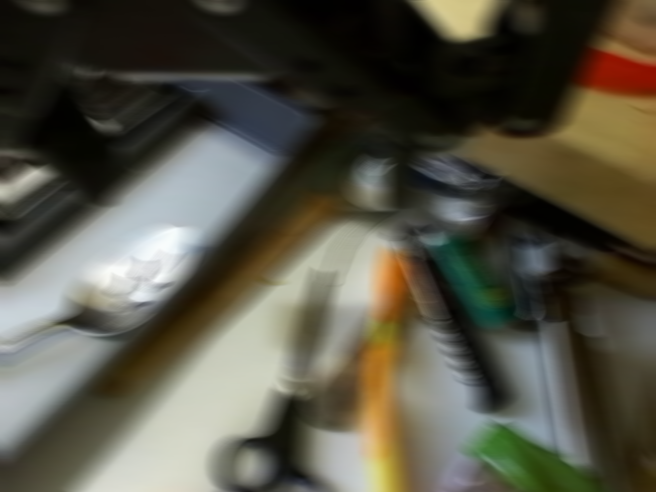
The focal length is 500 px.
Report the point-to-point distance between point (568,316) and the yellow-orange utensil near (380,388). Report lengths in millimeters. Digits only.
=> 127
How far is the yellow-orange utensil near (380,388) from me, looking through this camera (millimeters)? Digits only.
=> 277
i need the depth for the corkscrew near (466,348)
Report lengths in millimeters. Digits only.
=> 300
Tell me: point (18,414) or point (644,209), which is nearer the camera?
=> point (644,209)
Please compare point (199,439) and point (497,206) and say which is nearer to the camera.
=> point (199,439)
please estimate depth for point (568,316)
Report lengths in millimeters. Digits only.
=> 303
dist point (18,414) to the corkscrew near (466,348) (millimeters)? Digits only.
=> 242
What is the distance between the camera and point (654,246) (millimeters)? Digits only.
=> 155
